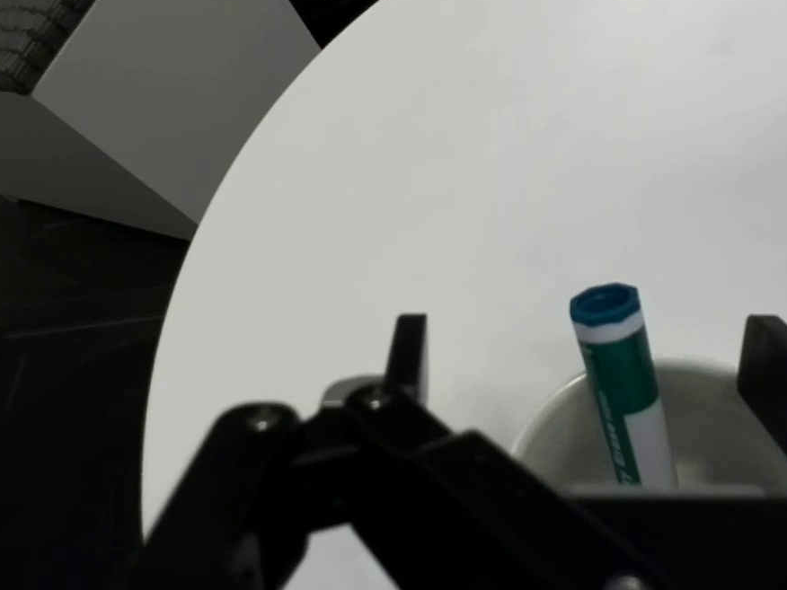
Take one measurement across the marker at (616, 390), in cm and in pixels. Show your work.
True size ≈ 1.7 cm
Edge pixels: (594, 396), (657, 382)
Apparent size = √((657 − 594)² + (396 − 382)²) = 65 px
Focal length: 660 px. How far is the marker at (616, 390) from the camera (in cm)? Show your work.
Depth = focal length × true size / apparent size = 660 × 1.7 / 65 = 17.3 cm
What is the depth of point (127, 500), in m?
0.632
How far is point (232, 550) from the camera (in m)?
0.083
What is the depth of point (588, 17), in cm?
38.6
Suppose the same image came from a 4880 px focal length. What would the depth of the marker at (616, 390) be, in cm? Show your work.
Depth = focal length × true size / apparent size = 4880 × 1.7 / 65 = 127.6 cm
